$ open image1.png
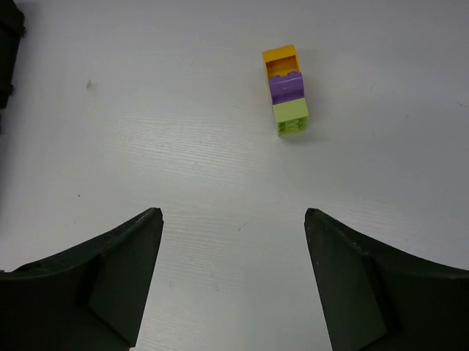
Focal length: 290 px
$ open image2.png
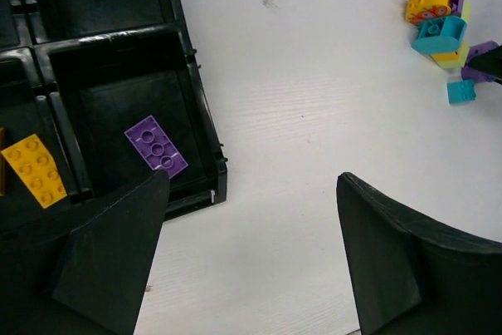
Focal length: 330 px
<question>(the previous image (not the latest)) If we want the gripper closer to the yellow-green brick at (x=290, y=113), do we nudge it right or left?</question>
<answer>Right</answer>
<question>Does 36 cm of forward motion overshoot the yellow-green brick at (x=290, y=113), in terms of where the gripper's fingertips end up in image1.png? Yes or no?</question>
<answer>Yes</answer>
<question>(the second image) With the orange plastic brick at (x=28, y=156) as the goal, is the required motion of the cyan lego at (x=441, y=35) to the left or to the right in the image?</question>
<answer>Left</answer>
